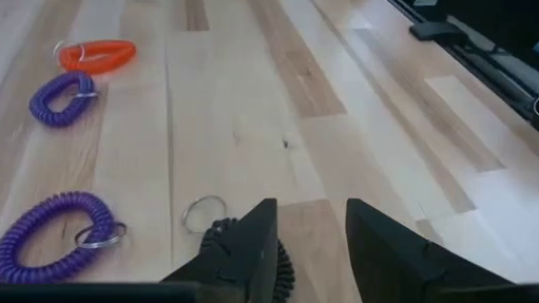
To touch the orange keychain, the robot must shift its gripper 16.6cm to the left, 3.8cm up and 22.0cm forward.
